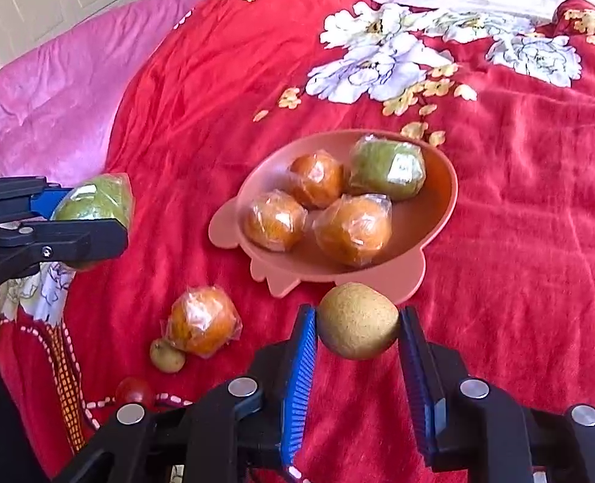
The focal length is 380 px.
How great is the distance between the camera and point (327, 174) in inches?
9.78

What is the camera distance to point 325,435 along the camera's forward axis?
162 millimetres

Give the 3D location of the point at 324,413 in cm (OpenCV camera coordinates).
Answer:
(1.1, 8.5, 17.0)

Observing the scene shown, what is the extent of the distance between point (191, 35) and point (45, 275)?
1.091ft

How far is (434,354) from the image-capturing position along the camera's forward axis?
0.091 m

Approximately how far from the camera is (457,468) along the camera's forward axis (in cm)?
6.3

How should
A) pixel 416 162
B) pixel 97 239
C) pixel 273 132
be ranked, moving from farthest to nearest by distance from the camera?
pixel 273 132 → pixel 416 162 → pixel 97 239

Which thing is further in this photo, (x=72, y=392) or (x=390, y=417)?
(x=72, y=392)

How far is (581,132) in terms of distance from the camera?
204 mm

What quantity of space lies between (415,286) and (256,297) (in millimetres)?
99

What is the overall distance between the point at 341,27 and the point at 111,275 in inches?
17.57

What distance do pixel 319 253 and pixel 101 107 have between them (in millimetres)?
372

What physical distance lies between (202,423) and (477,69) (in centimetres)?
35.4

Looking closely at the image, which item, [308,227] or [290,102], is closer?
[308,227]

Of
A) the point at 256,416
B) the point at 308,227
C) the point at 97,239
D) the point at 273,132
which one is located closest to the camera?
the point at 256,416

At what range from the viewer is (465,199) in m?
0.216

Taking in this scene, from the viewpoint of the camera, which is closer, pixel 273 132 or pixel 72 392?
pixel 72 392

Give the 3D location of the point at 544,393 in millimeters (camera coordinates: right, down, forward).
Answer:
(101, 67, 123)

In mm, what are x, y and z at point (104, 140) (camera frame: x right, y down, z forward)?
(-252, -123, 423)

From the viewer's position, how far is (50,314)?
30.6 centimetres

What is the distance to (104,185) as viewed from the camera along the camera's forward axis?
16.9 centimetres

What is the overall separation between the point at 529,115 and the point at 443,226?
14.1cm

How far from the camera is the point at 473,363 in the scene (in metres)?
0.148
